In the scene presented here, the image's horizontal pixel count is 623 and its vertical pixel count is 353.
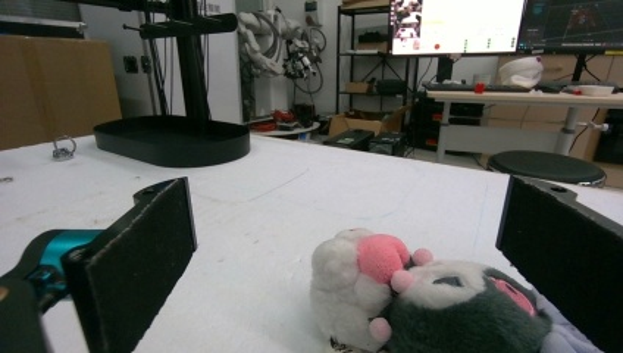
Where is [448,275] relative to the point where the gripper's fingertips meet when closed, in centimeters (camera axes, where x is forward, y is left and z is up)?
(1.4, -4.6, -3.3)

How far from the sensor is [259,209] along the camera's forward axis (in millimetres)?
303

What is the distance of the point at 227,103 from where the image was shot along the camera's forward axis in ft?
8.420

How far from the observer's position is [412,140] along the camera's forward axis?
9.331 feet

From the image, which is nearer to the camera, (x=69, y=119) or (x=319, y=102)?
(x=69, y=119)

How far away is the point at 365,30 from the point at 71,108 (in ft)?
8.480

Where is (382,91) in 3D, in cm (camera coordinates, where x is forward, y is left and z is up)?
(302.7, -67.7, 79.6)

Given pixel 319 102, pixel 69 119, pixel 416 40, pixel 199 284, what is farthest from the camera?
pixel 319 102

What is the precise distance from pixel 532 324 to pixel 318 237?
164mm

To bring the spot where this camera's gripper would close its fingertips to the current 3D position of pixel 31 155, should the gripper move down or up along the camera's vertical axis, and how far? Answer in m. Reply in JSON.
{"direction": "up", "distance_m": 0.038}

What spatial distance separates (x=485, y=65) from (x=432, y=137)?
75.9cm

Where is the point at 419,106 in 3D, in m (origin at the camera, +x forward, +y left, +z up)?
(2.720, -0.922, 0.590)

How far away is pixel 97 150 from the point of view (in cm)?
50.4

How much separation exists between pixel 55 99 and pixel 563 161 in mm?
2307

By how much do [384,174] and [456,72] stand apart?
288.8cm

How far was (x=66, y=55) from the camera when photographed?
1682 mm

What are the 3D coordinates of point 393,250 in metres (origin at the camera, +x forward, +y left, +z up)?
(0.145, -0.037, -0.034)

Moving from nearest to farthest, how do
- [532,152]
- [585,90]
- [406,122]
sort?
1. [532,152]
2. [585,90]
3. [406,122]

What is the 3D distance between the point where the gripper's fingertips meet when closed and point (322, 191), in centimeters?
23.1

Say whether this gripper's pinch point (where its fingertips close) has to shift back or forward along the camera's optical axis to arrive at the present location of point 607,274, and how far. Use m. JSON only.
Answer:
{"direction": "back", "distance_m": 0.048}

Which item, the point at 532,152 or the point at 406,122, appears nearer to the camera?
the point at 532,152

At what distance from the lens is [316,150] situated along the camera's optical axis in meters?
0.497

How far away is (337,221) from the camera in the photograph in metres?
0.282

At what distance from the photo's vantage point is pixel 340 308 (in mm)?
143

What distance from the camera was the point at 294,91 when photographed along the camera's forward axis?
3590 mm

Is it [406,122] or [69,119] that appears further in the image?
[406,122]

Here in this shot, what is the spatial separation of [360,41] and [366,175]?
3047mm
